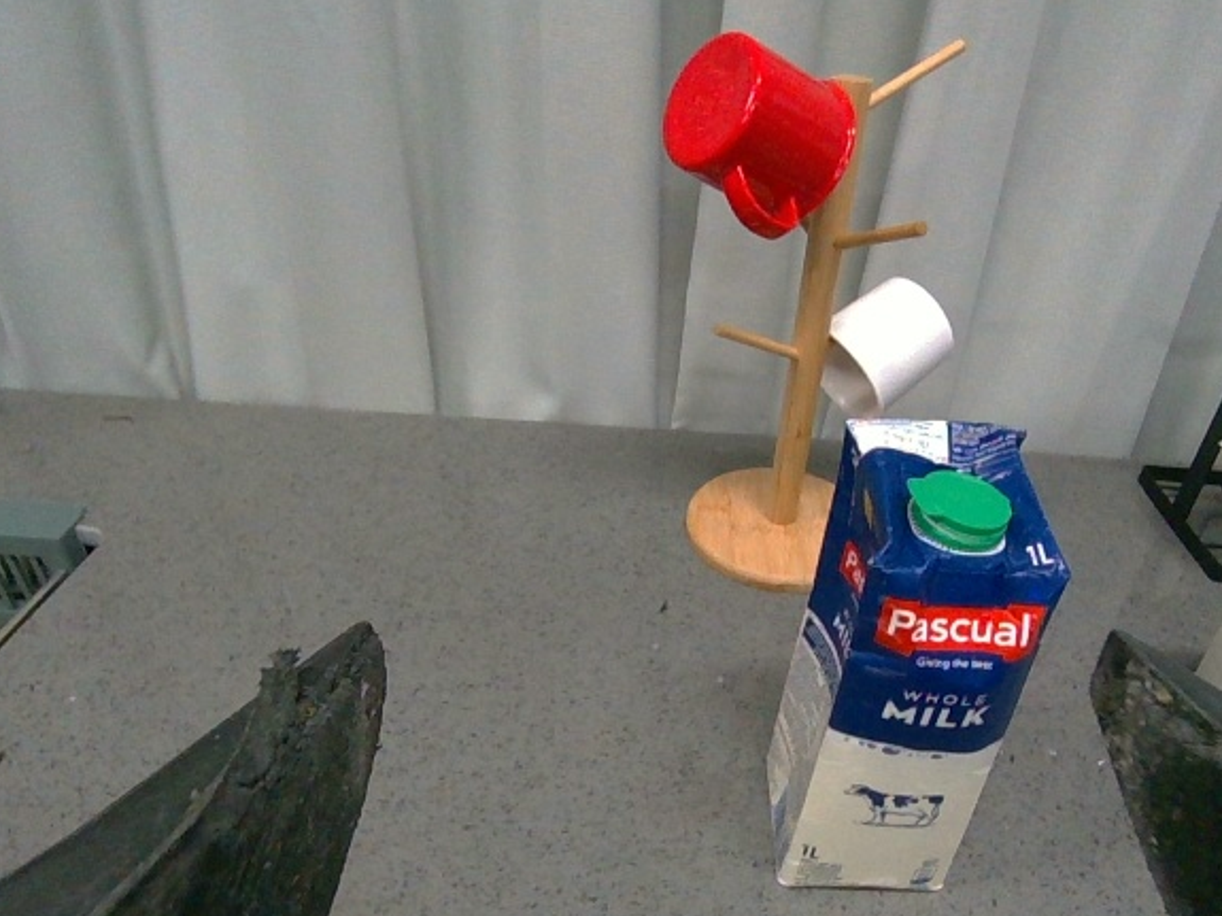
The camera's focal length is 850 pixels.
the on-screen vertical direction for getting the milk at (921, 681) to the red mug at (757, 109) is up
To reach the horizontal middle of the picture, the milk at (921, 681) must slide left.
